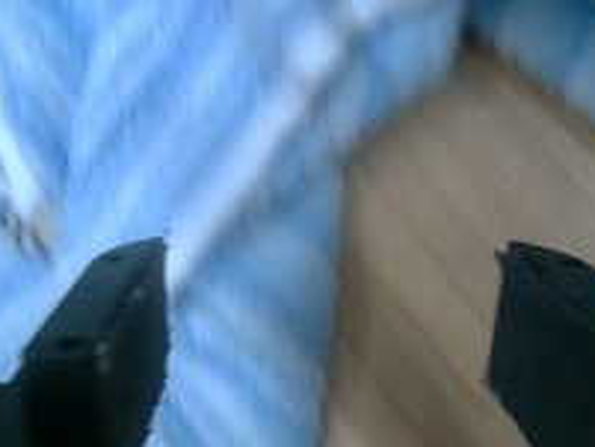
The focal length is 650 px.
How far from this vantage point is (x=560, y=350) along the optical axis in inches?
3.30

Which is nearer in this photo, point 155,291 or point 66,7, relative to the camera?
point 155,291

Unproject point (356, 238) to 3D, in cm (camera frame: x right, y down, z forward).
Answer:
(1.4, 0.4, 15.4)

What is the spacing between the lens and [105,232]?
0.16 meters

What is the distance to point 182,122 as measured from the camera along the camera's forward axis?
5.98 inches

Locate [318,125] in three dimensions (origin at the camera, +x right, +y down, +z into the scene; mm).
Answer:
(5, -22, 150)

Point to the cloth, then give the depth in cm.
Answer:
[235,99], 14.8 cm

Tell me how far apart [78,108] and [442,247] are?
0.10 m

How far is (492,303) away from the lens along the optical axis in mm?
150

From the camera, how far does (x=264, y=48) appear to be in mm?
145

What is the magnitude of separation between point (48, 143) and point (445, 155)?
0.10 meters

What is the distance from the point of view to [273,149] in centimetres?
14.8

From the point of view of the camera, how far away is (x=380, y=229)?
153 mm

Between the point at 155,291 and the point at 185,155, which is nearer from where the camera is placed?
the point at 155,291

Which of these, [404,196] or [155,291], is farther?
[404,196]

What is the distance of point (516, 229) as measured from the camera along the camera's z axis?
0.493 ft

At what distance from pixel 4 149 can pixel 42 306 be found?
42mm

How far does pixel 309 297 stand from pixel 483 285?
0.133 ft
